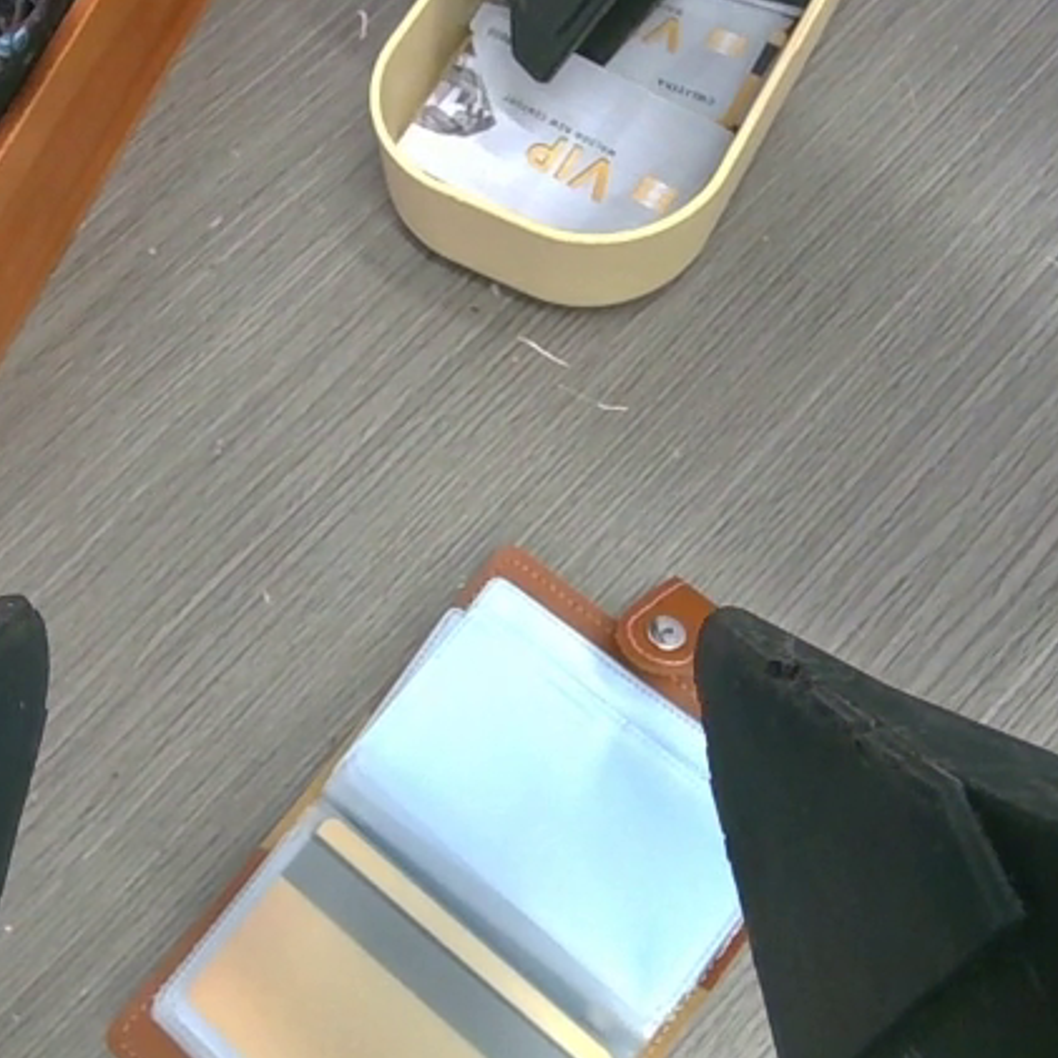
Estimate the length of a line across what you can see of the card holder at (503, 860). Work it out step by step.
True span ≈ 10.2 cm
Edges: (330, 764), (672, 1044)
Apparent span = √((672 - 330)² + (1044 - 764)²) = 442 px
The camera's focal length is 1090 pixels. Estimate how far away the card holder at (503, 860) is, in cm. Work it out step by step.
Depth = focal length · true span / apparent span = 1090 · 10.2 / 442 = 25.2 cm
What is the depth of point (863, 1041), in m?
0.098
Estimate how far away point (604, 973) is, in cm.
24.6
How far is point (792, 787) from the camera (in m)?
0.113
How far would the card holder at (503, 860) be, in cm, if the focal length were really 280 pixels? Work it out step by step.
Depth = focal length · true span / apparent span = 280 · 10.2 / 442 = 6.5 cm
